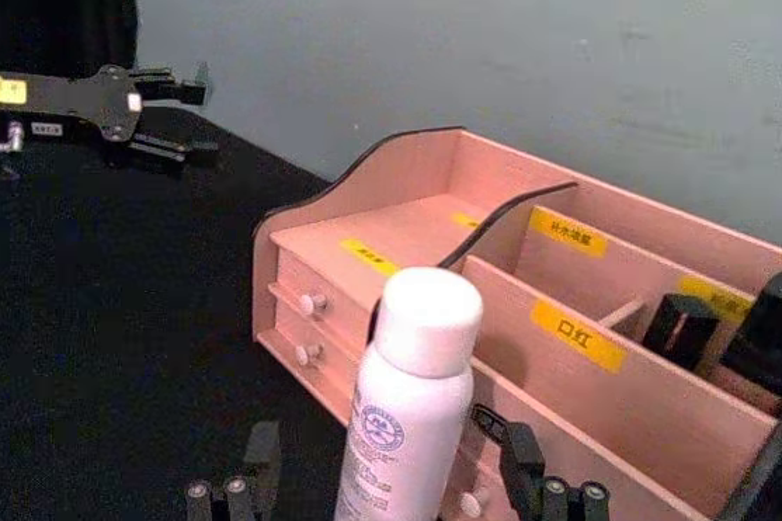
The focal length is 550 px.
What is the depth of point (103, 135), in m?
0.364
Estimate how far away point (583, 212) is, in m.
0.372
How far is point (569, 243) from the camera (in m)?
0.327
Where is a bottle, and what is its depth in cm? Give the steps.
Pixel: (414, 379)
Edge pixels: (353, 406), (462, 428)
Size in the image = √((462 − 353)² + (428 − 406)²) = 111 px
Physical size ≈ 4.1 cm
Distance = focal length × physical size ÷ size in the image = 550 × 4.1 ÷ 111 = 20.3 cm
